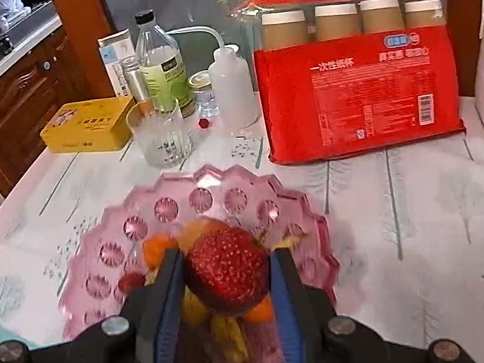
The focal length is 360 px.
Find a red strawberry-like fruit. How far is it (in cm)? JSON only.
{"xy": [226, 267], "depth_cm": 11.1}
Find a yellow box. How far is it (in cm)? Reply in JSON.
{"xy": [87, 125], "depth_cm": 60.3}
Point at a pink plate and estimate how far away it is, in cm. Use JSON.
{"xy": [236, 196], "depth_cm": 40.8}
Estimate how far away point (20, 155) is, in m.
1.36
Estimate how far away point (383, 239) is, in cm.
37.3
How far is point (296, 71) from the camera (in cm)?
41.3
